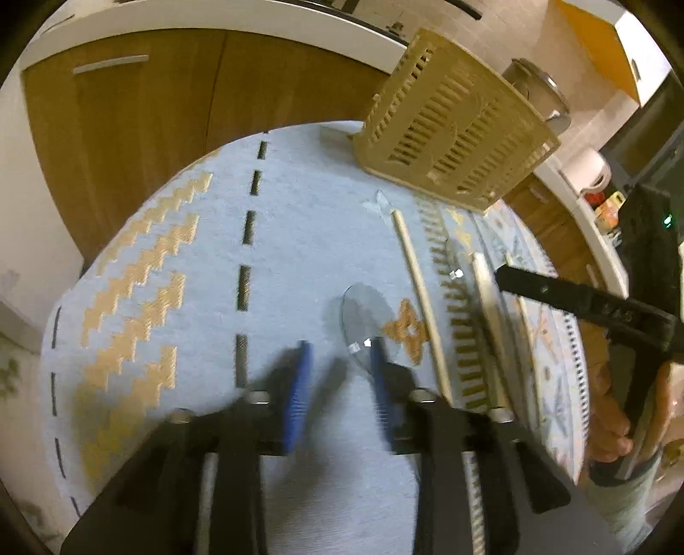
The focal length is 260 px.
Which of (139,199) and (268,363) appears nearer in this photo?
(268,363)

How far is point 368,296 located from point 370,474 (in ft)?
0.355

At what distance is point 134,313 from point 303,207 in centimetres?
12.8

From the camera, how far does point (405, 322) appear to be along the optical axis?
167mm

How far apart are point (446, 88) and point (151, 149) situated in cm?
43.6

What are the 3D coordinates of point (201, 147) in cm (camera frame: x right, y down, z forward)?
(-23.1, -22.4, 34.8)

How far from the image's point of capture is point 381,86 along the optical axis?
0.304 m

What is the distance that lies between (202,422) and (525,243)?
426 mm

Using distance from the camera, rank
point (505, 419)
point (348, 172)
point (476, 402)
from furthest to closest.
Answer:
point (348, 172)
point (476, 402)
point (505, 419)

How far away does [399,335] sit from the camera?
0.161 metres

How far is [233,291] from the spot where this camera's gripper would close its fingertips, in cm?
6.5

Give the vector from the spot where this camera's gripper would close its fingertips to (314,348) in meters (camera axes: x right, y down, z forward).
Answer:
(-0.014, 0.000, 0.006)

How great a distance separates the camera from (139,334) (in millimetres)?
100

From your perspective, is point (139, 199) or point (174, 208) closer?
point (174, 208)

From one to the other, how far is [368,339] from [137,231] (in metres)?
0.155

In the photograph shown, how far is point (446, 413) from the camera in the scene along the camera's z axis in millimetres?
68

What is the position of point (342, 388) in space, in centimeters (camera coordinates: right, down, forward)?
(0.0, 5.6, 13.2)

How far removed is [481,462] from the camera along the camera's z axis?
0.059 meters

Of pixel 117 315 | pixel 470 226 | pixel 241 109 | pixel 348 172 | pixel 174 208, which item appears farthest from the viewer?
pixel 241 109

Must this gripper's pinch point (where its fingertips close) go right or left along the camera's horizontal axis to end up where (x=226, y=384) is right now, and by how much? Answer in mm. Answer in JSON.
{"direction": "left", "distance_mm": 55}

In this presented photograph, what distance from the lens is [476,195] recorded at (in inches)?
10.19

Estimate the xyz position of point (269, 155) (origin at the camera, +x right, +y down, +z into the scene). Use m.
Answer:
(-0.059, -0.103, 0.189)

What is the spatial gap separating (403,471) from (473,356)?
0.338 ft

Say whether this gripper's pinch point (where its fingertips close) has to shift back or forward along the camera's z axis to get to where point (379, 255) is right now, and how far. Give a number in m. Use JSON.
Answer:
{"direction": "forward", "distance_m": 0.054}

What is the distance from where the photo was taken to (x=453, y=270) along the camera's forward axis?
0.213 meters

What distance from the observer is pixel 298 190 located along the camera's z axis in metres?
0.183

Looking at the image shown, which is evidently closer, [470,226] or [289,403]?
[289,403]
